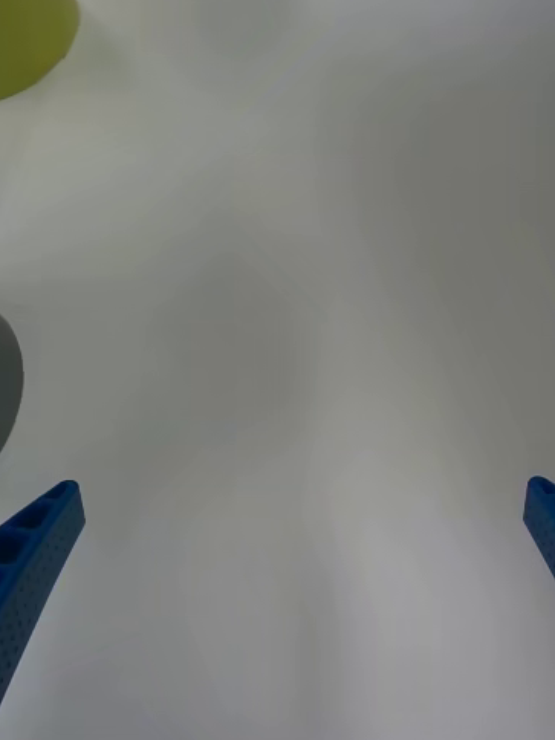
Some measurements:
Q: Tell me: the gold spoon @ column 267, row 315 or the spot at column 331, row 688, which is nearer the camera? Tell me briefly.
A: The camera can't see the gold spoon from here.
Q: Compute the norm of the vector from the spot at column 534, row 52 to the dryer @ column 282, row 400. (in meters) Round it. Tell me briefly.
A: The camera can't see the dryer from here.
